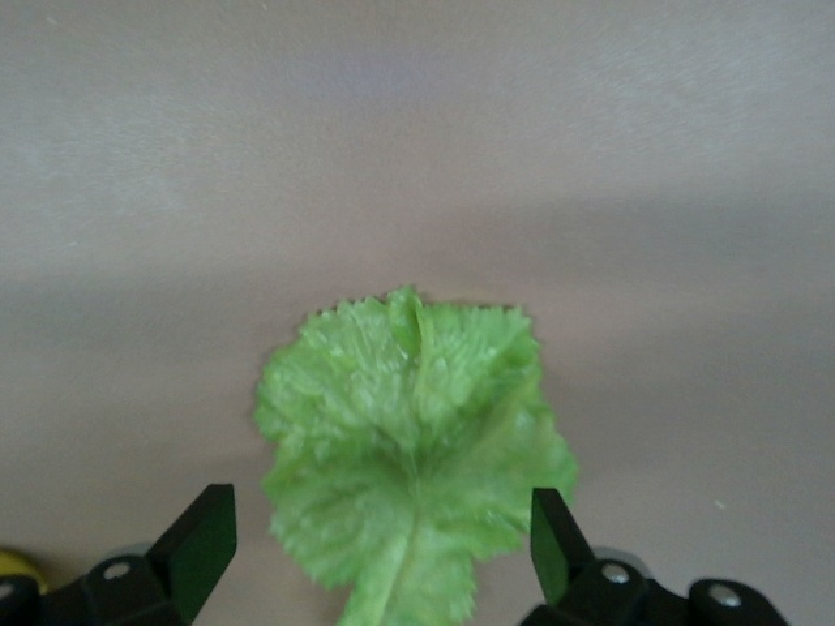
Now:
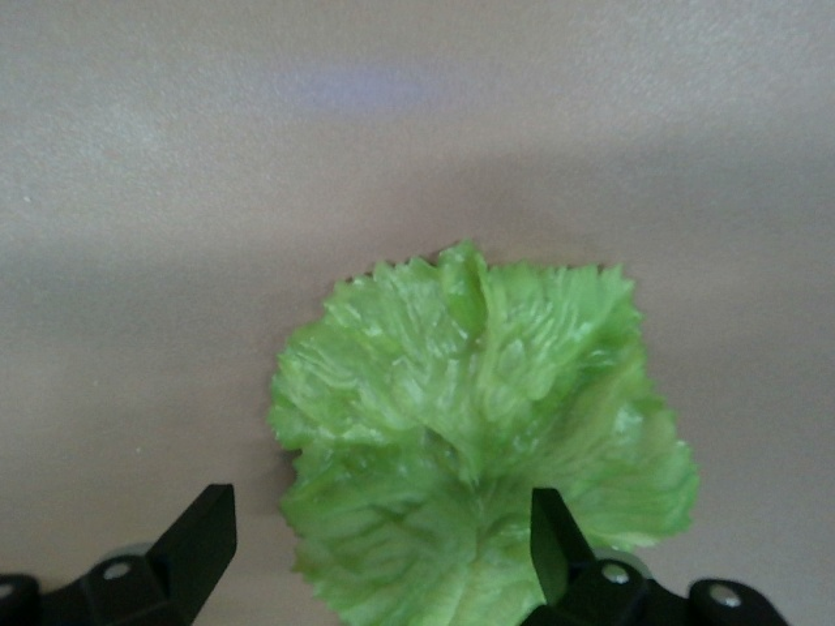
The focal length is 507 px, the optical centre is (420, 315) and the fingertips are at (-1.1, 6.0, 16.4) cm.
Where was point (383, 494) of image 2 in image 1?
[340, 477]
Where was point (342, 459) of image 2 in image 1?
[310, 450]
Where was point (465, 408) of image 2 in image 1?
[405, 411]
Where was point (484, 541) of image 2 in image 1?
[421, 518]
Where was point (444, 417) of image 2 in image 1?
[389, 418]
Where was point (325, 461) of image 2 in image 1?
[297, 450]
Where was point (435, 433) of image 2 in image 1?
[382, 431]
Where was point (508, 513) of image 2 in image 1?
[439, 495]
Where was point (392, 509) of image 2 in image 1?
[347, 489]
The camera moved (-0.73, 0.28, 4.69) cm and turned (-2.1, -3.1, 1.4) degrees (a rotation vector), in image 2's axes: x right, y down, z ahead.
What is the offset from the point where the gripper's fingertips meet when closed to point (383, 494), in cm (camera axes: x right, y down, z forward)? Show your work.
In image 1: (340, 477)
Lens distortion: small
With the camera's turn undone = (340, 477) rotated by (2.1, 3.1, -1.4) degrees = (372, 457)
Parallax in y = 457 - 494 = -37 px
Pixels from centre = 457 - 315 = 142 px
Depth = (focal length * move down - pixels from centre * move ahead) / parallax = (507 * 0.28 - 142 * 4.69) / (-37) = (141.96 - 665.98) / (-37) = -524.02 / (-37) = 14.2 cm
Right of the camera = (x - centre x) * depth / focal length = (383 - 420) * 14.2 / 507 = -1.0 cm
Down from the camera = (y - centre y) * depth / focal length = (494 - 315) * 14.2 / 507 = 5.0 cm
Offset = (right, down, depth) - fingertips = (-1.0, 5.0, 14.2) - (-1.1, 6.0, 16.4) = (0.1, -1.0, -2.2) cm
Would the fingertips close on that exact spot? maybe
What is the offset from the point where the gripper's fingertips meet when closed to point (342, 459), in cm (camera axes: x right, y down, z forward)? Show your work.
In image 1: (310, 450)
Lens distortion: small
With the camera's turn undone = (310, 450) rotated by (2.1, 3.1, -1.4) degrees = (342, 431)
Parallax in y = 431 - 459 = -28 px
Pixels from centre = 431 - 315 = 116 px
Depth = (focal length * move down - pixels from centre * move ahead) / parallax = (507 * 0.28 - 116 * 4.69) / (-28) = (141.96 - 544.04) / (-28) = -402.08 / (-28) = 14.4 cm
Right of the camera = (x - centre x) * depth / focal length = (342 - 420) * 14.4 / 507 = -2.2 cm
Down from the camera = (y - centre y) * depth / focal length = (459 - 315) * 14.4 / 507 = 4.1 cm
Offset = (right, down, depth) - fingertips = (-2.2, 4.1, 14.4) - (-1.1, 6.0, 16.4) = (-1.1, -1.9, -2.0) cm
Would the fingertips close on that exact spot? no
